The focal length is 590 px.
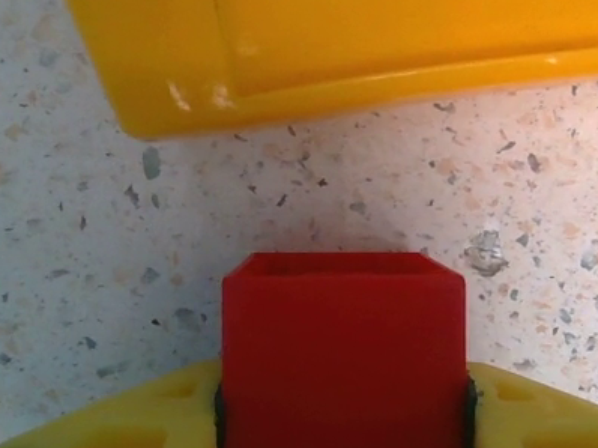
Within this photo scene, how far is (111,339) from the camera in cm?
10.7

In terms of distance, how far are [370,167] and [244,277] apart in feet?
0.132

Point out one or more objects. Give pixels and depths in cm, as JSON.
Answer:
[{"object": "red lego", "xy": [341, 393], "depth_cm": 7.7}]

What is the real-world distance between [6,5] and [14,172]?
0.096 ft

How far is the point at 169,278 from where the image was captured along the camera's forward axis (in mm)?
107

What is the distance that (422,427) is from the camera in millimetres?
70

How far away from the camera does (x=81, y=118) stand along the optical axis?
0.342 feet

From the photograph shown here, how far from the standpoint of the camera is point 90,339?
0.107 m

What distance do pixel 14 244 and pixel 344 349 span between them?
64 millimetres

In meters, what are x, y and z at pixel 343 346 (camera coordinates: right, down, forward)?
(0.006, 0.016, 0.077)

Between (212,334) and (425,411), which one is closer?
(425,411)

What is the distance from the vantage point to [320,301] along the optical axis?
7.7 cm

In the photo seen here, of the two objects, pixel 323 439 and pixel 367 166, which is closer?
pixel 323 439

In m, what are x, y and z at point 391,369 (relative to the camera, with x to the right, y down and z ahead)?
(0.012, 0.019, 0.077)

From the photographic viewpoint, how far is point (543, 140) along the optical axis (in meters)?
0.109

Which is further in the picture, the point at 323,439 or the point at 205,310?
the point at 205,310

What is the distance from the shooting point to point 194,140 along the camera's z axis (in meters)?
0.106

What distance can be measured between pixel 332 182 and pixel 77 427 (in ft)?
0.188
